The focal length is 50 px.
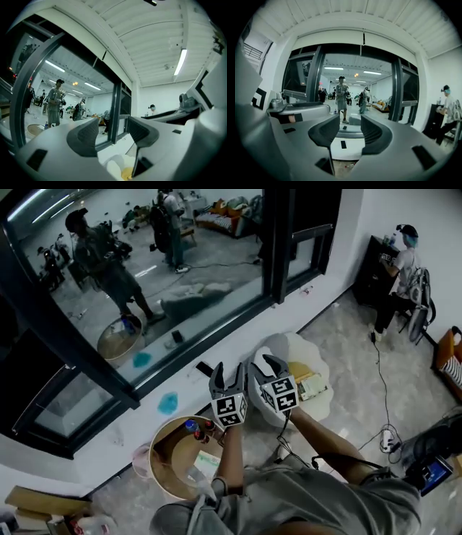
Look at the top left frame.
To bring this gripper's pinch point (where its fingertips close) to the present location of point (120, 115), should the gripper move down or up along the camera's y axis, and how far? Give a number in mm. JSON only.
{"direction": "down", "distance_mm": 571}

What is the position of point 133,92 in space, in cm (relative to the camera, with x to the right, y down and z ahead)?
(82.5, 7.3, 211.7)

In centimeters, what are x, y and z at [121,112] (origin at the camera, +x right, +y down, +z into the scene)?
(24.7, 59.6, 144.8)

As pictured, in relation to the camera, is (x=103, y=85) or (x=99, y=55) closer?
(x=99, y=55)

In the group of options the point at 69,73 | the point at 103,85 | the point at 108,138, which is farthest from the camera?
the point at 103,85

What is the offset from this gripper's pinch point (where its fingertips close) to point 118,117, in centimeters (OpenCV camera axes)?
(11.3, 57.5, 106.9)

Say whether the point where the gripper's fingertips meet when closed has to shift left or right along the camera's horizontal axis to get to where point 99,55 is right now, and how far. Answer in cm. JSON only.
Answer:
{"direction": "left", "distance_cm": 26.2}

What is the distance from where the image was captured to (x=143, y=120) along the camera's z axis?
0.07 meters

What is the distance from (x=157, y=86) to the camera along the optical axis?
243.6cm

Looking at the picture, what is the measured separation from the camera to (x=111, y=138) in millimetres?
1033

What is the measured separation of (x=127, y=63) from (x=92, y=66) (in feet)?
3.41

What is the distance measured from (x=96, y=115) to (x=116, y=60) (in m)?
4.35

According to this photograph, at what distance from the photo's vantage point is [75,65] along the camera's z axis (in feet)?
6.62

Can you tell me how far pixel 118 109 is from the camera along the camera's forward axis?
4.051 feet

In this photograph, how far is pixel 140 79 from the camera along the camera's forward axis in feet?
8.27

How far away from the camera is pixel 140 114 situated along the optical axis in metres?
2.19

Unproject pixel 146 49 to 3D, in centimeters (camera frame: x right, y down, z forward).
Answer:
(96.0, -121.3, 114.1)

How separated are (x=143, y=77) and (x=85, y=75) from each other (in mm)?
3035

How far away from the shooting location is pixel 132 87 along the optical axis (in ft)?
7.27

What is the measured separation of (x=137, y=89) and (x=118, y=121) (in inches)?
60.19

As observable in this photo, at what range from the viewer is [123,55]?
1325 mm

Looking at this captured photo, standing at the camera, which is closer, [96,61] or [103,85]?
[96,61]

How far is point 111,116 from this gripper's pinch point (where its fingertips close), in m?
1.29

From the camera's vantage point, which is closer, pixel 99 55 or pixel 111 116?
pixel 99 55

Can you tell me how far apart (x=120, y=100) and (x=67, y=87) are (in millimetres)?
4622

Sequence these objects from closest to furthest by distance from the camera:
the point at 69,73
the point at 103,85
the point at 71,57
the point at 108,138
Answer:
the point at 108,138 < the point at 71,57 < the point at 69,73 < the point at 103,85

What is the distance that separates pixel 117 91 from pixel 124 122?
4.252 feet
